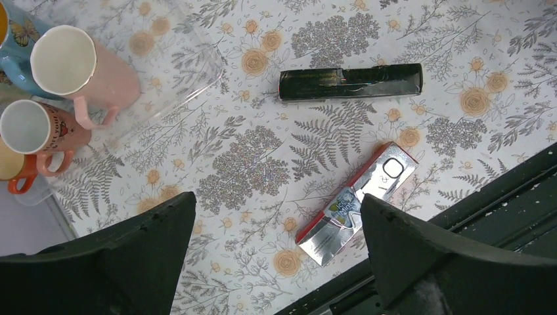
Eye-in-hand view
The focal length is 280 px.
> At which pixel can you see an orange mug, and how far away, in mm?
(13, 172), 390 millimetres
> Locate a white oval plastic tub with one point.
No white oval plastic tub visible
